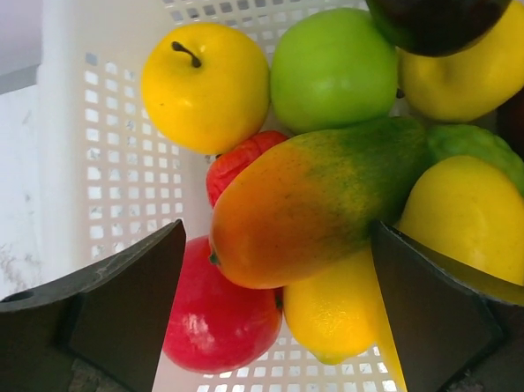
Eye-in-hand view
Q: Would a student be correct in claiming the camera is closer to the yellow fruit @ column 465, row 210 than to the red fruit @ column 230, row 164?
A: yes
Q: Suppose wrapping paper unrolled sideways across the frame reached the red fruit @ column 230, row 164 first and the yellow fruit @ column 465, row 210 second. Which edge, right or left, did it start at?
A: left
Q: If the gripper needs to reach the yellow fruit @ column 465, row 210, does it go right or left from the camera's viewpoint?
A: right
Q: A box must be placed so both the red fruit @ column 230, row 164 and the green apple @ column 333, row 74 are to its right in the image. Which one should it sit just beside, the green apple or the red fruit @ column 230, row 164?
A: the red fruit
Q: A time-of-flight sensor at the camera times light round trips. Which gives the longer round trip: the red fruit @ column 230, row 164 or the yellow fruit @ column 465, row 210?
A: the red fruit
